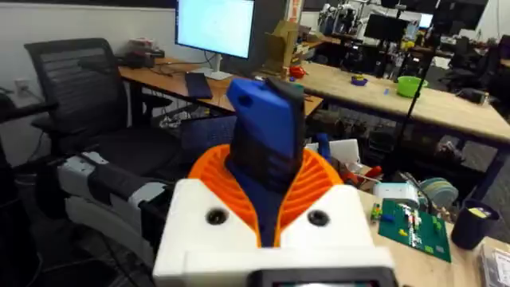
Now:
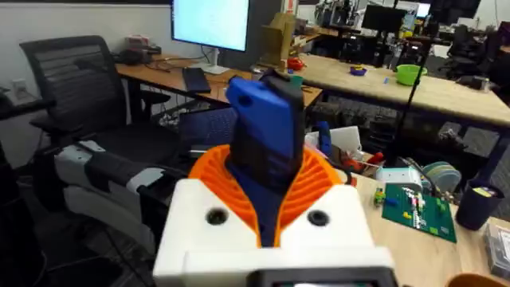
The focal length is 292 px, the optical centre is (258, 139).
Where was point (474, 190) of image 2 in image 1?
[470, 210]
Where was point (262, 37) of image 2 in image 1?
[265, 44]
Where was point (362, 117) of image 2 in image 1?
[361, 127]
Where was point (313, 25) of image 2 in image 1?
[316, 32]
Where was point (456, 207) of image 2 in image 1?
[451, 226]
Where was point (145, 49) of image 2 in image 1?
[148, 52]
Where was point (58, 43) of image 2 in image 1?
[62, 45]
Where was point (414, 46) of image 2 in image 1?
[416, 58]
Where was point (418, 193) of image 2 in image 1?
[415, 210]
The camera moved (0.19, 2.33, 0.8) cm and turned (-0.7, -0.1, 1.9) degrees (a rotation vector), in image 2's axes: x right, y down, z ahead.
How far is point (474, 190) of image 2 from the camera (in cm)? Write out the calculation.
In image 1: (470, 210)
Lens distortion: small
Corrected for the turn = (470, 210) rotated by (0.7, 0.1, -1.9) degrees = (472, 199)
Shift in y = 199 - 190 = 9 px, too small to triangulate
Depth ~ 66.0 cm
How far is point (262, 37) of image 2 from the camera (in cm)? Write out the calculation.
In image 1: (265, 44)
Lens distortion: small
Corrected for the turn = (265, 44) rotated by (0.7, 0.1, -1.9) degrees = (262, 40)
Shift in y = 40 - 37 = 3 px, too small to triangulate
Depth ~ 232.6 cm
